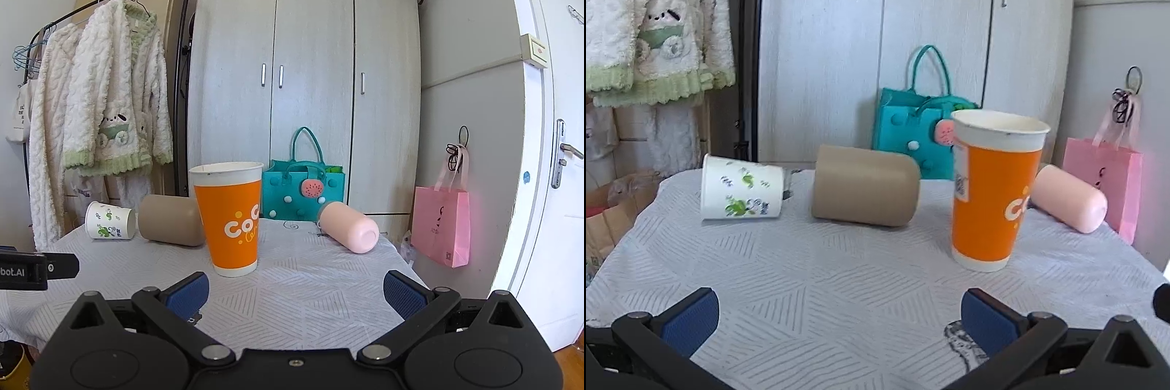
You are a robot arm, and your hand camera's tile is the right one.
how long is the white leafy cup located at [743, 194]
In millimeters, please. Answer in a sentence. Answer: Along its longest axis, the white leafy cup located at [743, 194] measures 81 mm.
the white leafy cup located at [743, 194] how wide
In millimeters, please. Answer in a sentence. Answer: Width-wise, the white leafy cup located at [743, 194] comes in at 57 mm.
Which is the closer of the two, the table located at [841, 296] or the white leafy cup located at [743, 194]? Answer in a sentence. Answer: Looking at the table located at [841, 296] and the white leafy cup located at [743, 194], the camera sits closer to the table.
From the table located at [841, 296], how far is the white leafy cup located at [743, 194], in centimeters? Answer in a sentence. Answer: distance from the table located at [841, 296] to the white leafy cup located at [743, 194] is roughly 14.1 cm
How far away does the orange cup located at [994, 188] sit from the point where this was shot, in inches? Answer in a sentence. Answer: The z-distance from the camera to the orange cup located at [994, 188] is 11.3 in.
